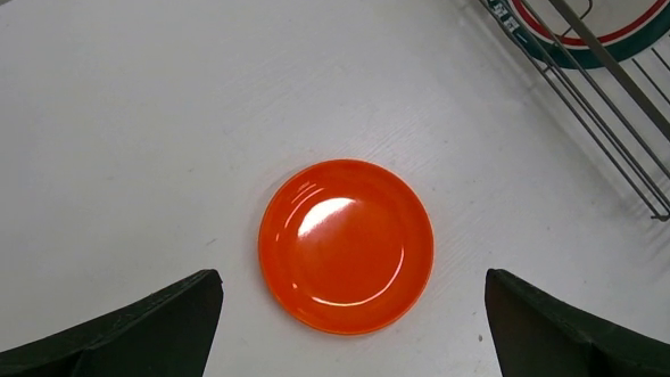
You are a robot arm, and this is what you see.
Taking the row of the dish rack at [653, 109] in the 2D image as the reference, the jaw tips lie below it.
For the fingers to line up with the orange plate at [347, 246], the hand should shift 11 millimetres to the left.
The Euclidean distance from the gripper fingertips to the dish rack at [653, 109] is 326 millimetres.
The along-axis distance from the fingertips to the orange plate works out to 153 millimetres.
